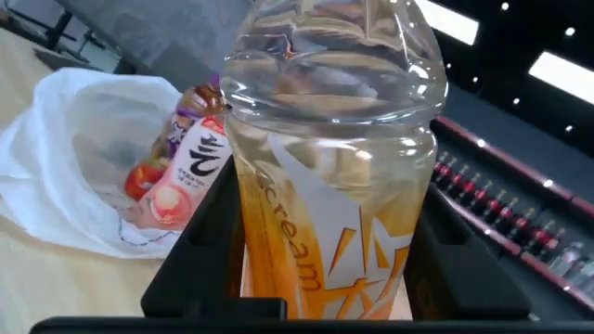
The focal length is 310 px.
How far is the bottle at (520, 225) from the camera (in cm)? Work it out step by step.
Physical size: about 18.8 cm
Opposite edges: (515, 241), (526, 210)
Size in the image = sqrt((526 - 515)^2 + (241 - 210)^2) = 33 px
Depth = focal length * physical size / size in the image = 310 * 18.8 / 33 = 176.6 cm
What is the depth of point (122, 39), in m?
0.72
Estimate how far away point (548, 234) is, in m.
1.74
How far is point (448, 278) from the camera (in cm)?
7.2
